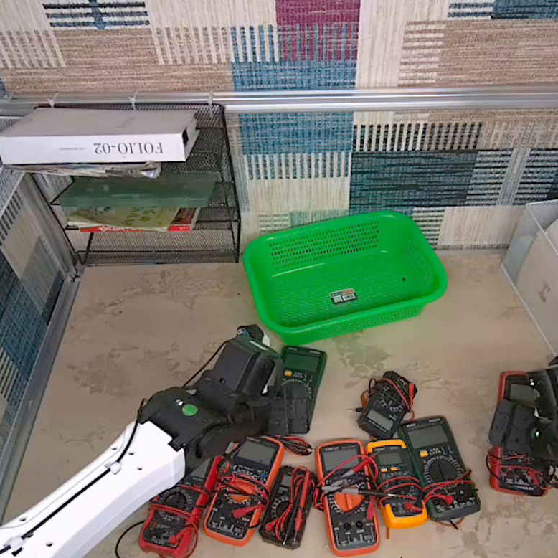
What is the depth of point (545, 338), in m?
1.077
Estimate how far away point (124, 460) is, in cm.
50.6
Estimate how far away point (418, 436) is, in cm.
93.7
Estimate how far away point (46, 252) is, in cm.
118.2
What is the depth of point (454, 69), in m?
0.940
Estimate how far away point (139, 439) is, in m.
0.527
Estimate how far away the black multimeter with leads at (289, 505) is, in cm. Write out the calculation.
Opposite edges: (279, 543), (299, 467)
Actual span ≈ 11.6 cm
Span in the image = √((299 - 279)² + (543 - 467)²) = 79 px
Focal length ≈ 540 px
Distance = focal length · actual span / span in the image = 540 · 11.6 / 79 = 79.3 cm
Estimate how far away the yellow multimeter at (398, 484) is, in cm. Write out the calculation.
Opposite edges: (388, 439), (408, 529)
Actual span ≈ 14.4 cm
Span in the image = √((408 - 388)² + (529 - 439)²) = 92 px
Distance = focal length · actual span / span in the image = 540 · 14.4 / 92 = 84.5 cm
